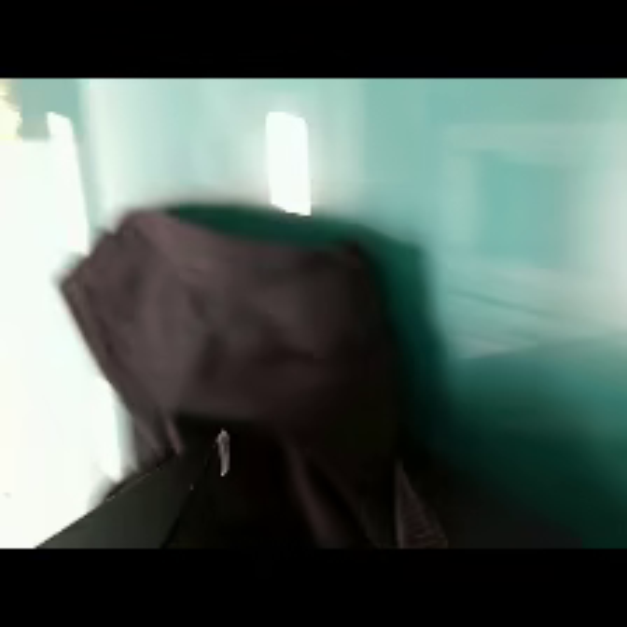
[request] If you stretched a string from the spot at [197, 482] straight to the spot at [575, 284], how long would it be (cm)? Don't use digits.
[reply] Eight centimetres
[request] From where this photo was taken, how far away is the spot at [197, 482] (cm)? Don't use digits.
[reply] Fourteen centimetres
[request] I'd like to know the distance between the spot at [536, 522] and the spot at [572, 267]. [cm] Don't use digits.
[reply] Five centimetres
